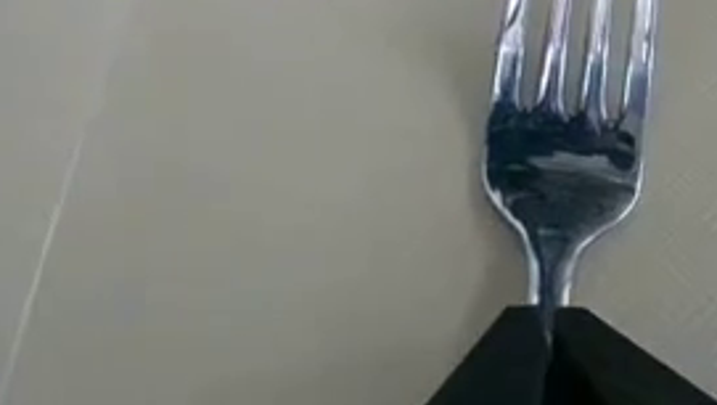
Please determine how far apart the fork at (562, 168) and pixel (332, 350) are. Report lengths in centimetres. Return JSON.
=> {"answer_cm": 4.2}
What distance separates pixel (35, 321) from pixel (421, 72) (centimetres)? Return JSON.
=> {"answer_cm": 6.8}
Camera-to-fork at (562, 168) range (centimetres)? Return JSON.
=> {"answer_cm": 12.3}
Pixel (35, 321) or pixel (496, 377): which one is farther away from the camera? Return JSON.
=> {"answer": "pixel (35, 321)"}
